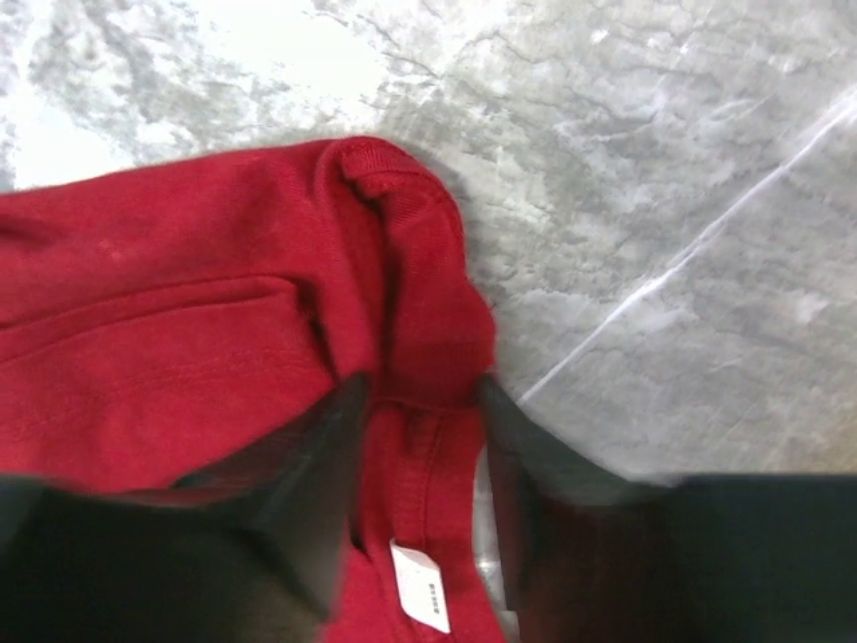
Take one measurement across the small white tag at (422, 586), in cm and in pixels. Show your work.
Physical size ≈ 1.4 cm
Edge pixels: (399, 591), (440, 583)
Apparent size = √((440 − 399)² + (591 − 583)²) = 42 px
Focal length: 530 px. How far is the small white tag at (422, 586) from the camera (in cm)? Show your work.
Distance from the camera = focal length × physical size / apparent size = 530 × 1.4 / 42 = 17.7 cm
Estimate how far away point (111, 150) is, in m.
0.135
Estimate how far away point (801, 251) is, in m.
0.135
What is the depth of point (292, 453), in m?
0.088
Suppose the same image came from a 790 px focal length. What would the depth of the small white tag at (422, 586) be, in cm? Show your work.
Distance from the camera = focal length × physical size / apparent size = 790 × 1.4 / 42 = 26.3 cm
